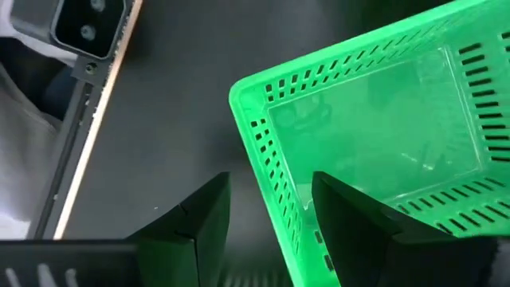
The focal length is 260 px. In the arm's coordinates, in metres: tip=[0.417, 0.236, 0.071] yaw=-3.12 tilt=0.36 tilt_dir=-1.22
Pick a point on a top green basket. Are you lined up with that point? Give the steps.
Top green basket: at (379, 112)
Where the gripper would land: (280, 178)
Offset right in the image ≈ 0.066 m
Offset up in the image ≈ 0.040 m
Image right, in the arm's axes = (cos(yaw), sin(yaw)) = (cos(-3.12), sin(-3.12)) = (-1.000, -0.022)
Image up, in the arm's axes = (-sin(yaw), cos(yaw)) = (0.022, -1.000)
Move = offset right × image right + offset up × image up = 0.066 × (-1.000, -0.022) + 0.040 × (0.022, -1.000) = (-0.065, -0.041) m
Goal = tip + move = (0.417, 0.236) + (-0.065, -0.041) = (0.352, 0.195) m
Distance to move = √((-0.065)² + (-0.041)²) = 0.077 m
Lined up (within 0.02 m)? 0.077 ≥ 0.02, so no
